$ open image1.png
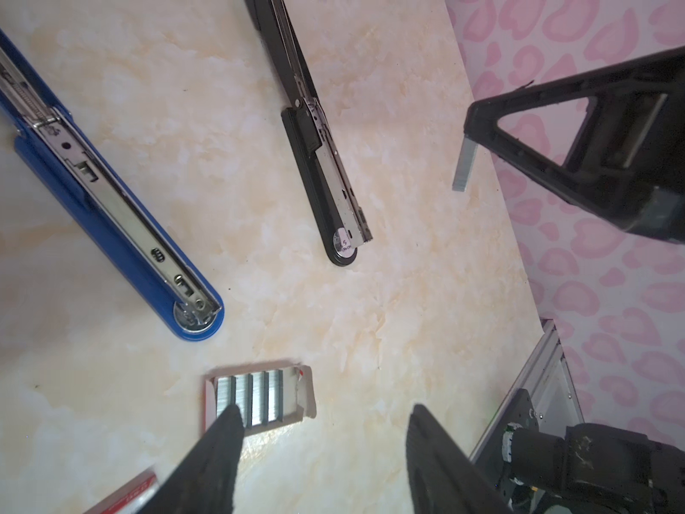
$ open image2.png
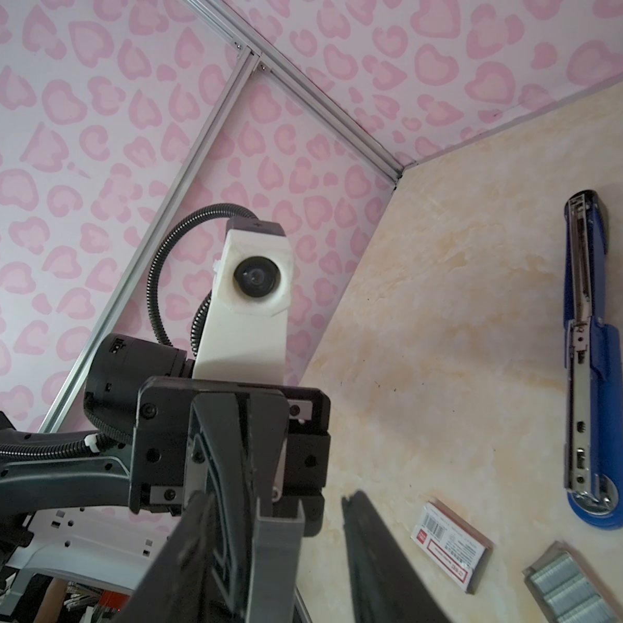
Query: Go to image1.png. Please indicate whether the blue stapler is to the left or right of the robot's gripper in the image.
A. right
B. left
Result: B.
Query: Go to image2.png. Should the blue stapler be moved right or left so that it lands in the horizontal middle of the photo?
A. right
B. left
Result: B.
